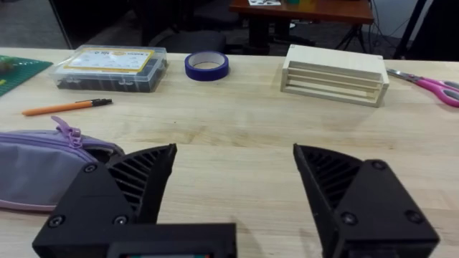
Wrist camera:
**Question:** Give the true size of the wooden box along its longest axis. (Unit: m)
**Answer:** 0.182 metres

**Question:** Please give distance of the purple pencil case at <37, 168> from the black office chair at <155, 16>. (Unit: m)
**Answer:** 1.508 metres

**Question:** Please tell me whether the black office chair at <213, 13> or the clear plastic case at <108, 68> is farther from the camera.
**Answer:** the black office chair

